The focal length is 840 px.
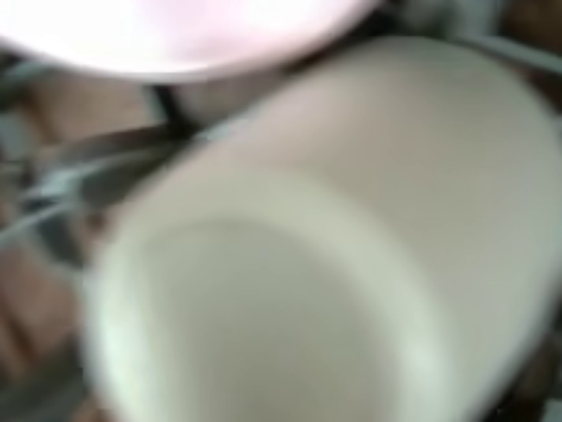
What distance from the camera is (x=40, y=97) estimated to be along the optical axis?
0.778 feet

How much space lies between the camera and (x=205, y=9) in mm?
149

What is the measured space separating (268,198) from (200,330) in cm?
1.9

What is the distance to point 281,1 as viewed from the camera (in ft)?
0.477

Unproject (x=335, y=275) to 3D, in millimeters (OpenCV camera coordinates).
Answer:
(7, 8, 106)

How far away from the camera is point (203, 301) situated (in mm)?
110

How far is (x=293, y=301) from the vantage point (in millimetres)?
107

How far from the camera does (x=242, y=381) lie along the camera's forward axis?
0.109 metres

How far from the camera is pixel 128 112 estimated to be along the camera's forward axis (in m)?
0.235

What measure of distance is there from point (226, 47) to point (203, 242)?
57 mm

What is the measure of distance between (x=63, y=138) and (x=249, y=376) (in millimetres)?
148

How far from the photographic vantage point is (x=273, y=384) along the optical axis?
4.26 inches

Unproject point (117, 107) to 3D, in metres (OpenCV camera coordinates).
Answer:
(-0.045, -0.029, 0.235)

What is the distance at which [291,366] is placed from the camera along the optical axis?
108 millimetres

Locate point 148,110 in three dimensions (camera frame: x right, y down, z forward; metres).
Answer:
(-0.036, -0.028, 0.231)
